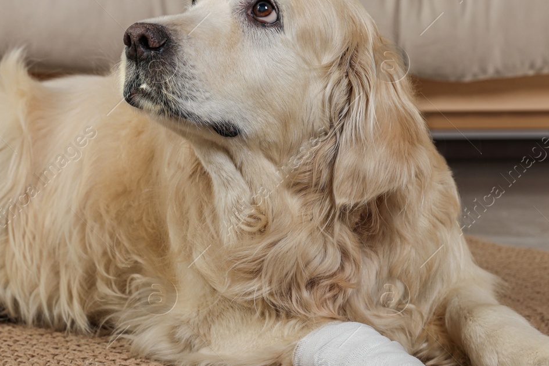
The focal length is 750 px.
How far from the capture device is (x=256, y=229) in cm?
130

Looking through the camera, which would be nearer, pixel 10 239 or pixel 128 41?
pixel 128 41

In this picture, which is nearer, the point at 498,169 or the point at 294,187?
the point at 294,187

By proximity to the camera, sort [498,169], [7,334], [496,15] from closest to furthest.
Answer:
1. [7,334]
2. [496,15]
3. [498,169]

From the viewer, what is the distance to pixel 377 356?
1117 mm

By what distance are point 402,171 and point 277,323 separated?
34cm

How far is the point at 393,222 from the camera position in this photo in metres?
1.32

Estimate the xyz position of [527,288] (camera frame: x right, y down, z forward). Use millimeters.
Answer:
(630, 263, 1861)

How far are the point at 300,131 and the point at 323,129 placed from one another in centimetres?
4

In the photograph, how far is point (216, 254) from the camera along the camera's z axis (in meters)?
1.33

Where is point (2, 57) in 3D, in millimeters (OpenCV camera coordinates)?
(-871, -401, 2385)

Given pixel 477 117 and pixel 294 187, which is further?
pixel 477 117

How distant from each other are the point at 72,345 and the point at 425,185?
0.78 metres

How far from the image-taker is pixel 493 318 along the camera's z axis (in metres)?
1.29

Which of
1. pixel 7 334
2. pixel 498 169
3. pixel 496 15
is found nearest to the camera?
pixel 7 334

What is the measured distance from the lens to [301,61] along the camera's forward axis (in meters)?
1.33

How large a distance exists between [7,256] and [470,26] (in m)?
1.59

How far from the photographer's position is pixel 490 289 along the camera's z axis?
1.49 meters

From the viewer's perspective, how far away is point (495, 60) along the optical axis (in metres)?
2.45

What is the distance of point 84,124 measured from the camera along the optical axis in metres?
1.69

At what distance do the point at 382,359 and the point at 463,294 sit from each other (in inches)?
13.9

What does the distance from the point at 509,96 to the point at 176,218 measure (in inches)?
64.3

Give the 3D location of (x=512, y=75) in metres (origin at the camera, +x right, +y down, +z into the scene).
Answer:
(0.79, -0.36, 2.49)
